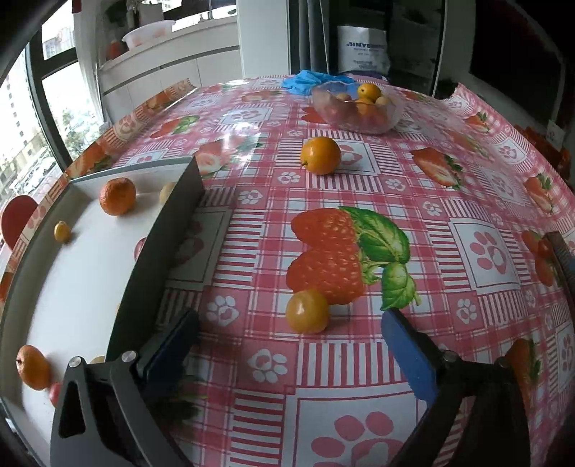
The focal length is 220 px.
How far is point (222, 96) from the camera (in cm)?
38.3
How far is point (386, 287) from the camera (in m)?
0.123
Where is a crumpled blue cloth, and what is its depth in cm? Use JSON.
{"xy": [306, 81], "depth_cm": 34.7}
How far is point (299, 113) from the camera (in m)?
0.285
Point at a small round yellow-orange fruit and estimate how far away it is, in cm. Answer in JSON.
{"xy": [308, 311], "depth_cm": 9.8}
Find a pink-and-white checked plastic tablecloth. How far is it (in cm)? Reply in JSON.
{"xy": [359, 366], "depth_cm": 9.7}
